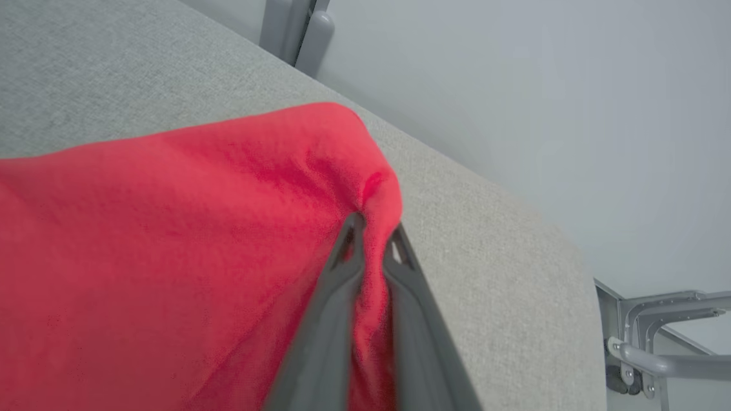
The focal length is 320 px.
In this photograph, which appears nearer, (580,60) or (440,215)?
(440,215)

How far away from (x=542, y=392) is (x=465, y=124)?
425 mm

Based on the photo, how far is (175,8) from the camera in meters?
0.245

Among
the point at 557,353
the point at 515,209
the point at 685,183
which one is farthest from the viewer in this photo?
the point at 685,183

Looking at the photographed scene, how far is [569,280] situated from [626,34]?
0.307 m

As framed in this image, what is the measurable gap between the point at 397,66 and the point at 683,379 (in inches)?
35.33

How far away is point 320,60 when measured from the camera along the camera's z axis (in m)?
0.531

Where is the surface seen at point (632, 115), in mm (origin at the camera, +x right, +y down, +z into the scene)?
(384, -130, 429)

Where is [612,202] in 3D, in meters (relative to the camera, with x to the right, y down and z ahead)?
(0.463, -0.006, 0.566)

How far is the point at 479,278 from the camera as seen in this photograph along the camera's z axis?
246mm

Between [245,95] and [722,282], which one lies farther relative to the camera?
[722,282]

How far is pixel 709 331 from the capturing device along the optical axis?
2.294 ft

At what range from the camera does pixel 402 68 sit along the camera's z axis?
500mm

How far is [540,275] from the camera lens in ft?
0.918

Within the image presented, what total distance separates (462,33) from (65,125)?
0.438 metres

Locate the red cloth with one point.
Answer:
(158, 266)

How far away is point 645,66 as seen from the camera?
374mm

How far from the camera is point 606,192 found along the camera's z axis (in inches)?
21.71
